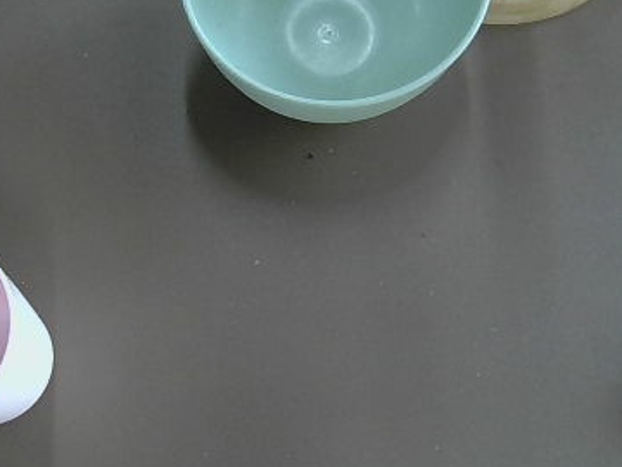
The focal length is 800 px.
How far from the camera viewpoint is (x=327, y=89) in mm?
384

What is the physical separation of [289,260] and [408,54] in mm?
109

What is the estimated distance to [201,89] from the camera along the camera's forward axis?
1.304 ft

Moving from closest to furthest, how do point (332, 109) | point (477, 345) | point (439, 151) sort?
1. point (332, 109)
2. point (477, 345)
3. point (439, 151)

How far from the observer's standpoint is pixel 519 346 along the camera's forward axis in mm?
362

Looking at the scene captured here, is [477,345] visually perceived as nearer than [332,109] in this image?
No

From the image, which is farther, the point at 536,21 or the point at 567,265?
the point at 536,21

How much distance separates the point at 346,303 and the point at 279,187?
0.064 meters

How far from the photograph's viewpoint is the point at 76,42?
0.404m

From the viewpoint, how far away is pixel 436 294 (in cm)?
36.8

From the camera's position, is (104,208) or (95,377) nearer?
(95,377)

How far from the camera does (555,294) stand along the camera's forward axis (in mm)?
369

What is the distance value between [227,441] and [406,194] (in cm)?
14.2

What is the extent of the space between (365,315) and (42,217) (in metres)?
0.160

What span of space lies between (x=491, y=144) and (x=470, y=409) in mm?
126

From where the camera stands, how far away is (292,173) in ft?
1.263

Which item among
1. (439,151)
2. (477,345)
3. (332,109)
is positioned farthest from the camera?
(439,151)

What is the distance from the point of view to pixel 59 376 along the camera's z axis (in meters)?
0.354

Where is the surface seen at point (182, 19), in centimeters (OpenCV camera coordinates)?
(-6.5, -10.7, 40.9)

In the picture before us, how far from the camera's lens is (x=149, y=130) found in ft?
1.280

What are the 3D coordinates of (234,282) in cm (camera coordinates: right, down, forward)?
(-3.6, 2.3, 36.8)

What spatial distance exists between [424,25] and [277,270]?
131 mm

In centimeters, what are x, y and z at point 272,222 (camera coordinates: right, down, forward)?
(-1.8, -0.5, 37.7)
